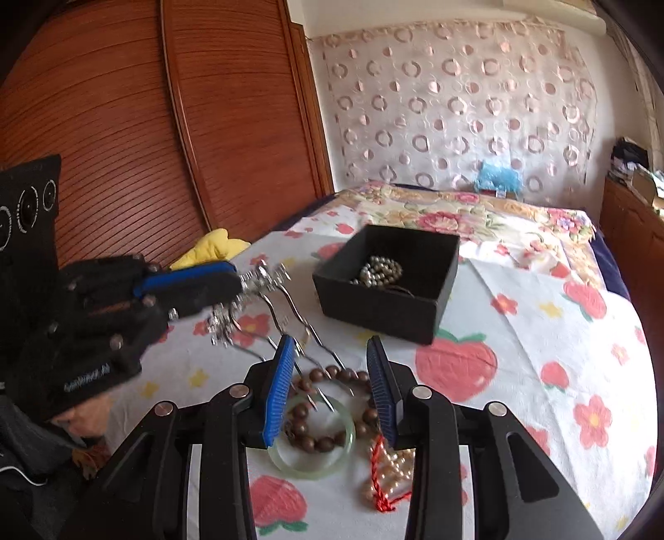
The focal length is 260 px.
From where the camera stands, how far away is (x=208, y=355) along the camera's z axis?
26.7 centimetres

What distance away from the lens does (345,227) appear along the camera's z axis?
3.481ft

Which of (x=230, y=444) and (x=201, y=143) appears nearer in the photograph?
(x=230, y=444)

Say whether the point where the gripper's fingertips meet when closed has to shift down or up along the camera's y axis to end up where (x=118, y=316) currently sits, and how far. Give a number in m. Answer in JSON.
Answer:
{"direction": "up", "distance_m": 0.021}

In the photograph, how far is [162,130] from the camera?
645 millimetres

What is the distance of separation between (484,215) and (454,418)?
124.2 cm

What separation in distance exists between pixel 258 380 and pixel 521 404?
20.7 cm

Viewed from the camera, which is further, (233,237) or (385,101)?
(385,101)

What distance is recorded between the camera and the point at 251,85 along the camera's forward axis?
850mm

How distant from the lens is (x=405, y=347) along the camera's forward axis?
0.763ft

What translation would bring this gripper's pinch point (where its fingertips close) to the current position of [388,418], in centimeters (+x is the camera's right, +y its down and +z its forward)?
(1.7, 0.8, -5.6)

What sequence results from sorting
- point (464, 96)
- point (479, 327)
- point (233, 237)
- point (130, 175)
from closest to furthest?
point (479, 327), point (130, 175), point (233, 237), point (464, 96)

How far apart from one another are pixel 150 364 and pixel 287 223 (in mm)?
948

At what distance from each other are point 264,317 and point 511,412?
11.22 inches

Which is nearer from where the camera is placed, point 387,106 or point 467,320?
point 467,320

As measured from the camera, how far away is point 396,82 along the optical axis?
1528 mm

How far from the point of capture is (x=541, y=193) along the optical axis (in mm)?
1367

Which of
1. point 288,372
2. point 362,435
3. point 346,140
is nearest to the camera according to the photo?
point 288,372

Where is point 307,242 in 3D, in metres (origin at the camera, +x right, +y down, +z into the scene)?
(-0.042, -0.067, 0.455)

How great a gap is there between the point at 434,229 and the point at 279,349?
102.7 cm

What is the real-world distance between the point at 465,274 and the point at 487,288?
38 mm

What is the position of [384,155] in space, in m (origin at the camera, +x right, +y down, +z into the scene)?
(0.460, -1.067, 1.987)

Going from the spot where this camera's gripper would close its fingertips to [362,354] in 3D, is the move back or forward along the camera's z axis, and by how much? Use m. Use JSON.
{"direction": "forward", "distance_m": 0.107}

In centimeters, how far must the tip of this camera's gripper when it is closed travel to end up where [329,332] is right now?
14.0

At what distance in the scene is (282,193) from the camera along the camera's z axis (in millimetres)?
1193

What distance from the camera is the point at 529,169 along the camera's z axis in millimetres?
1362

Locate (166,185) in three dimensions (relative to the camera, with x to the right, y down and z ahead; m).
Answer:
(-0.587, -0.335, 0.729)
